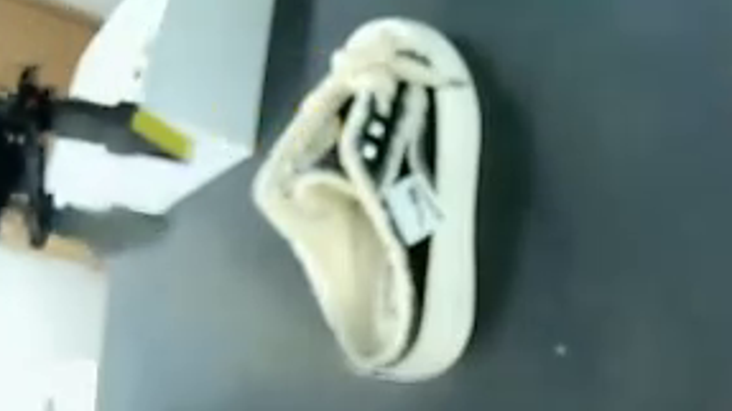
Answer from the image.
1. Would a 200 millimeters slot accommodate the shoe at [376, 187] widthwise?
yep
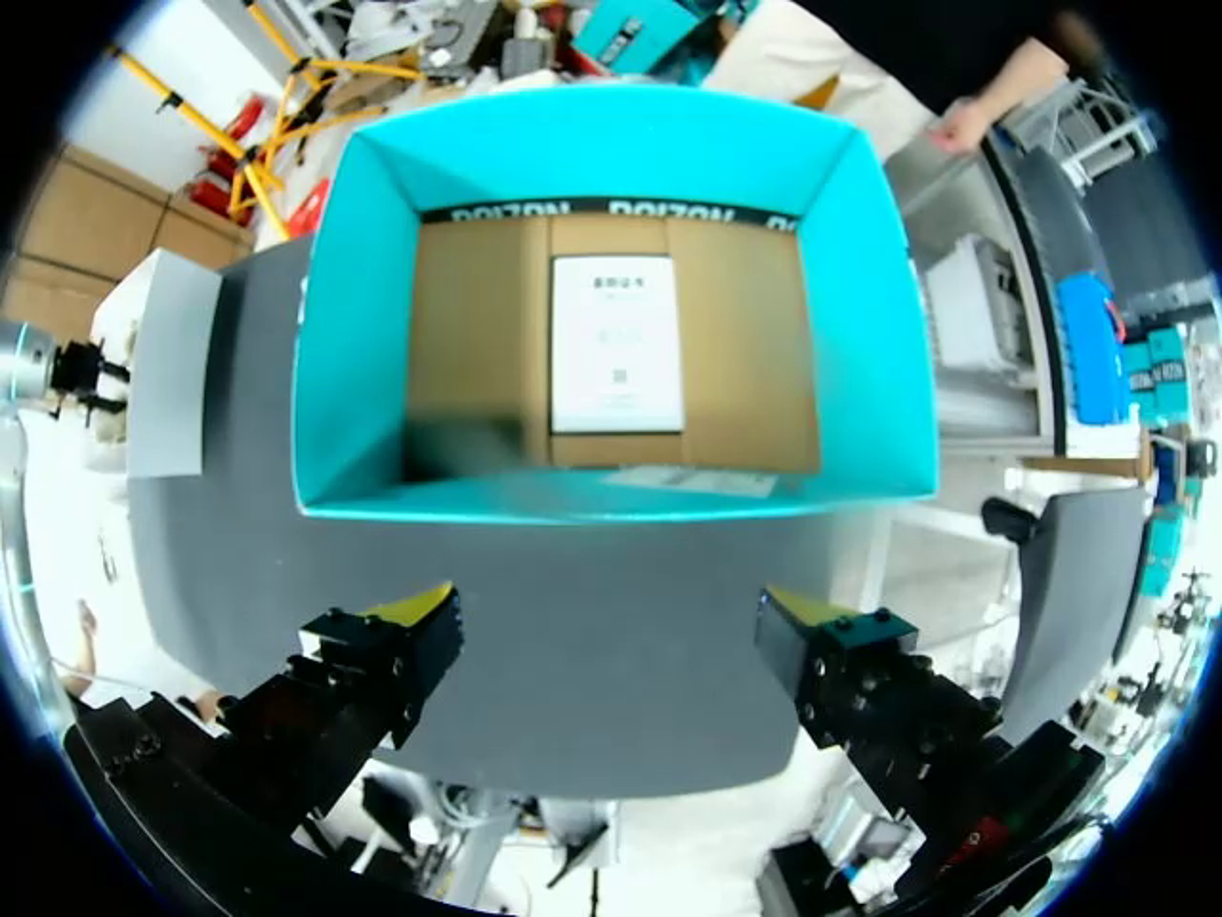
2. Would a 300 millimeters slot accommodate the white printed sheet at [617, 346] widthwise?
yep
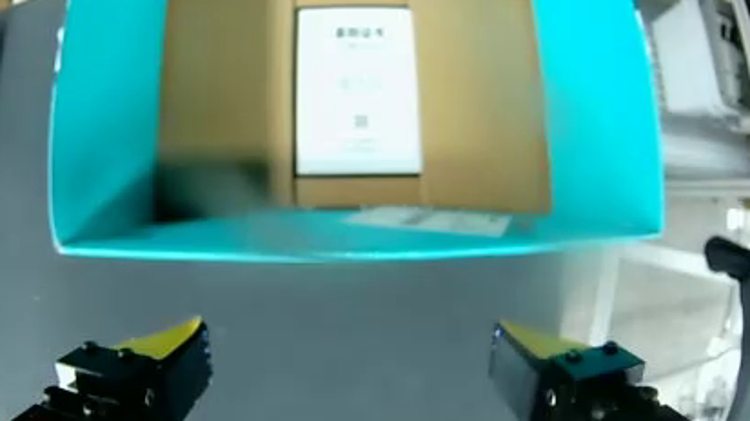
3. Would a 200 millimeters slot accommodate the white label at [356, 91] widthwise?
yep
